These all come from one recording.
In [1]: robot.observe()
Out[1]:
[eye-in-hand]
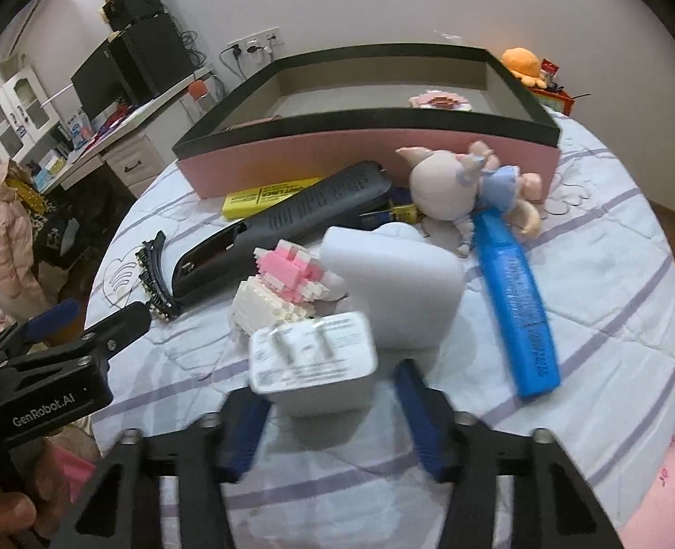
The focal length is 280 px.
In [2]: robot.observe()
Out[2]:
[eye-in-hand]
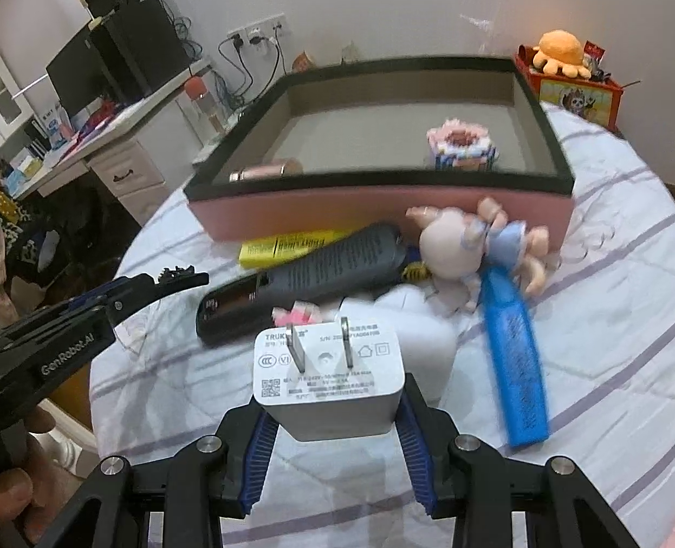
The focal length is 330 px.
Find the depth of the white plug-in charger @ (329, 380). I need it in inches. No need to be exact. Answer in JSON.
{"answer_in": 3}
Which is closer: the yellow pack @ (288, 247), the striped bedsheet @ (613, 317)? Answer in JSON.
{"answer": "striped bedsheet"}
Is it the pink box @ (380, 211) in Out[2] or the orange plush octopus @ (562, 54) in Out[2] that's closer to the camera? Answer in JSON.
{"answer": "pink box"}
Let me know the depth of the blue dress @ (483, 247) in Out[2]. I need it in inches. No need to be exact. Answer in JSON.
{"answer_in": 7}
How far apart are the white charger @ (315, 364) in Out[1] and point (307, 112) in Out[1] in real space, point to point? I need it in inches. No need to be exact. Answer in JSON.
{"answer_in": 11}
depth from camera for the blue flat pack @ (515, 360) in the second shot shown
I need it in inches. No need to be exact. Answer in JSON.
{"answer_in": 6}
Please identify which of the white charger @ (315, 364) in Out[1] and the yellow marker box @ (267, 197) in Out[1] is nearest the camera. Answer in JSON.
{"answer": "white charger"}
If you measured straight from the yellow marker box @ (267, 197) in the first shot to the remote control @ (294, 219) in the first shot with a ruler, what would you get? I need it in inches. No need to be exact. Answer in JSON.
{"answer_in": 2}
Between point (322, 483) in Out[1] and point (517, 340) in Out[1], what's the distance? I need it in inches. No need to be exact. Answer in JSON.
{"answer_in": 4}
